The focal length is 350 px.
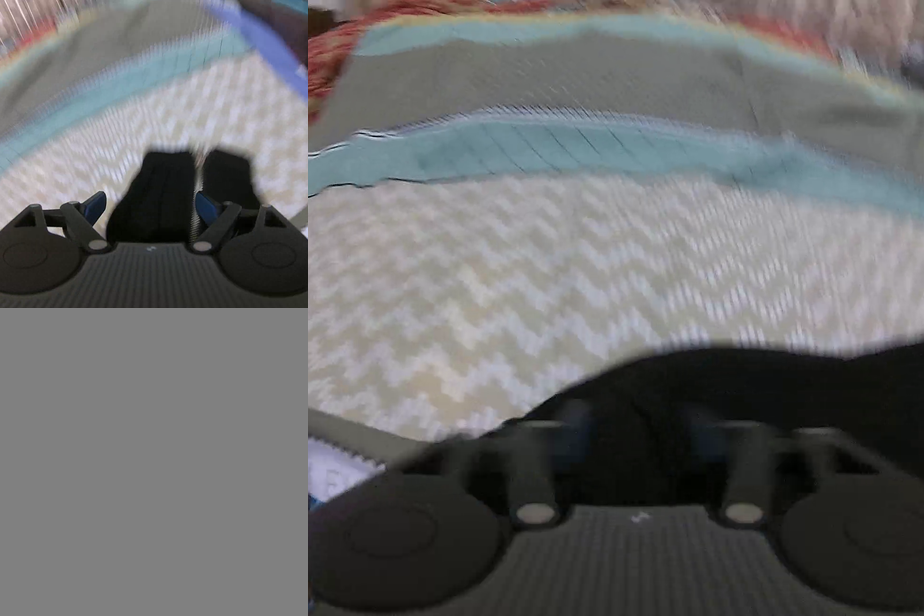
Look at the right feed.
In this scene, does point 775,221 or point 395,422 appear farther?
point 775,221

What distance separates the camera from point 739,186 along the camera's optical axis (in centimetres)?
29.8

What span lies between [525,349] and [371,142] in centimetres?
34.6

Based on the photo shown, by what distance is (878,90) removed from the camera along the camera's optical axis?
0.365 metres

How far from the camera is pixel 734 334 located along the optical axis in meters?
0.196

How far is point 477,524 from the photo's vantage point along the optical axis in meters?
0.052

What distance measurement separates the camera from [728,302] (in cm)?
21.0

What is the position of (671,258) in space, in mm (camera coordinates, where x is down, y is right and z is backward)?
(-33, 37, -230)

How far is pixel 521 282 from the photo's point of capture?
0.696 ft

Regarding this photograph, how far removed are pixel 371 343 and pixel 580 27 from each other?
1.579 ft

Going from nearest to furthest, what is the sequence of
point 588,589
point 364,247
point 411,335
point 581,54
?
point 588,589 < point 411,335 < point 364,247 < point 581,54

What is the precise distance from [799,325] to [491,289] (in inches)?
7.64

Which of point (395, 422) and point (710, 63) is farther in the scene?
point (710, 63)

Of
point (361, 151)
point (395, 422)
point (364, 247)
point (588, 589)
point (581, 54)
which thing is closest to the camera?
point (588, 589)

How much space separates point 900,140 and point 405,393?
606 millimetres

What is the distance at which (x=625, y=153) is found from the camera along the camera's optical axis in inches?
12.11

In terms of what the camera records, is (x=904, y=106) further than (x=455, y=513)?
Yes

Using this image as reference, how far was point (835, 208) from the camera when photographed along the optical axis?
0.291m

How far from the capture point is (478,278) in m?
0.214

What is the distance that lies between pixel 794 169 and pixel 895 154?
19.8 cm

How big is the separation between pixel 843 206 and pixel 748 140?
12.0 centimetres

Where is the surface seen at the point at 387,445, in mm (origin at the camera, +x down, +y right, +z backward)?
(65, -114, -136)

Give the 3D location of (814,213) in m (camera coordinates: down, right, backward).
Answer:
(-0.090, 0.182, -0.281)
